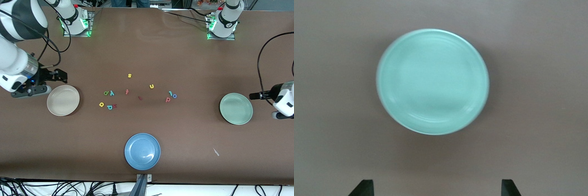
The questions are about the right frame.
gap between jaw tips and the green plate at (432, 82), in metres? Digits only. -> 0.27
